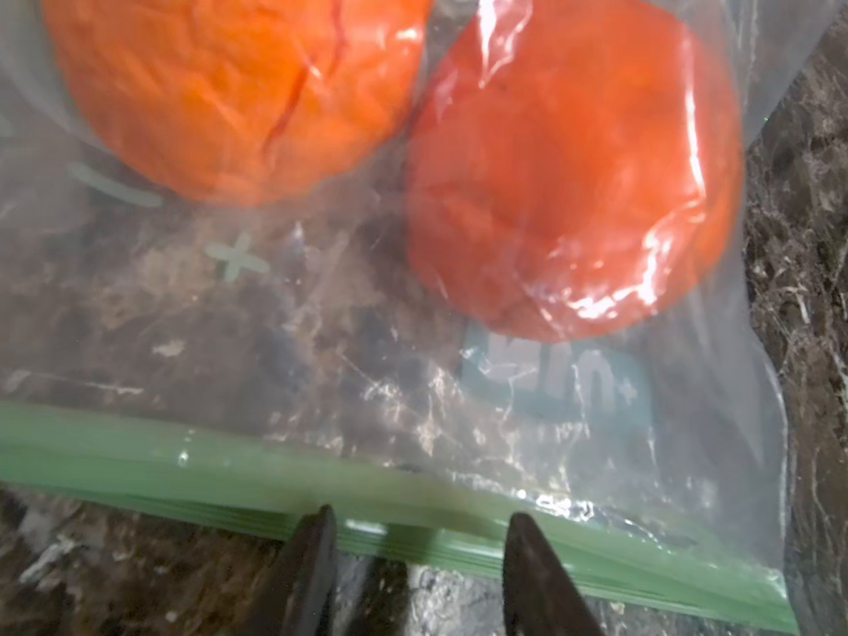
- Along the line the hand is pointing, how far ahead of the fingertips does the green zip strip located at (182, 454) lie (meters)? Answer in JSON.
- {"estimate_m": 0.010}
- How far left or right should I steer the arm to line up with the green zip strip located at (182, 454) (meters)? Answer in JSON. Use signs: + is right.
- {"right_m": -0.049}
